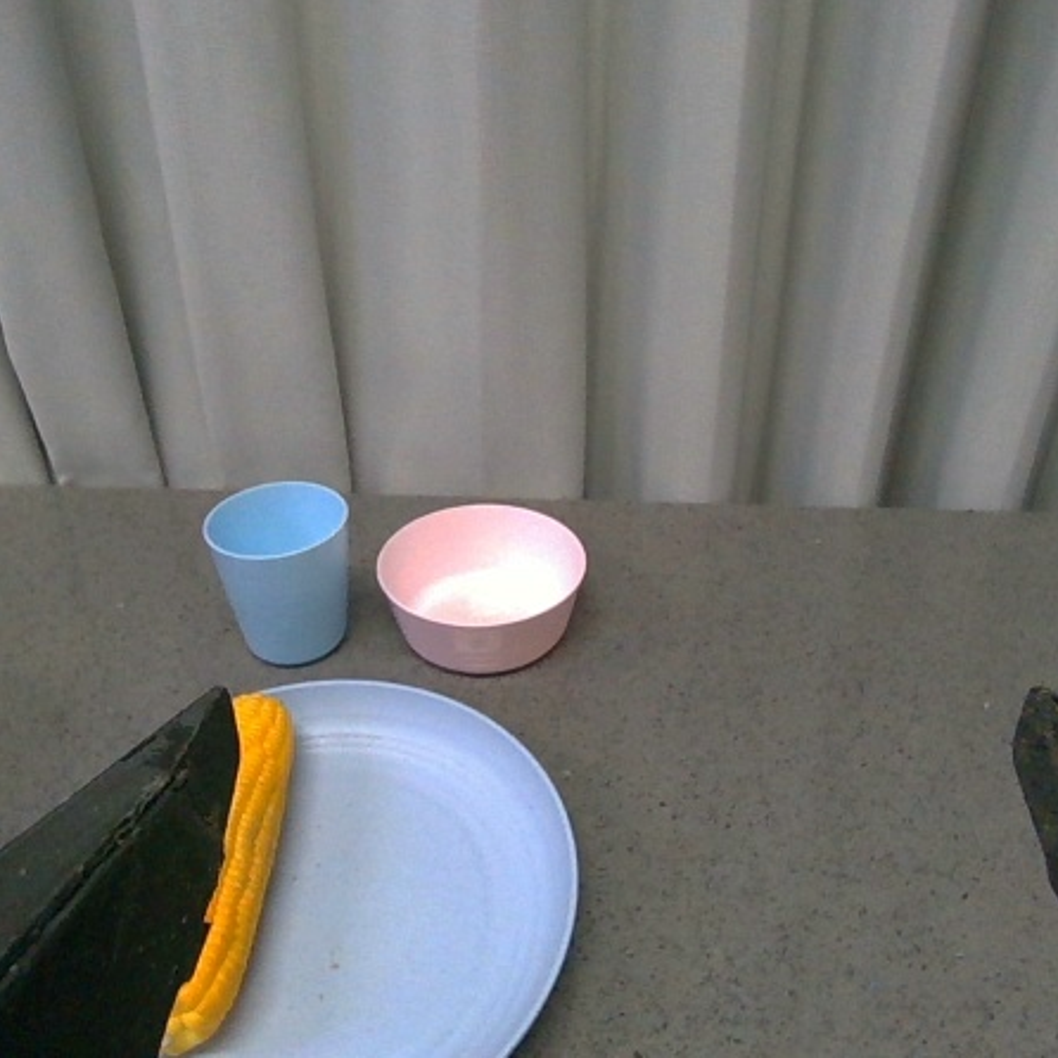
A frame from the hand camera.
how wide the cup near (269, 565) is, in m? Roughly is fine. Just about 0.07 m.
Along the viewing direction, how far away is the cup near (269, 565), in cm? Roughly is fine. 48 cm from the camera.
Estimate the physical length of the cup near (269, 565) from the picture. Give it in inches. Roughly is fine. I'd say 4 in.
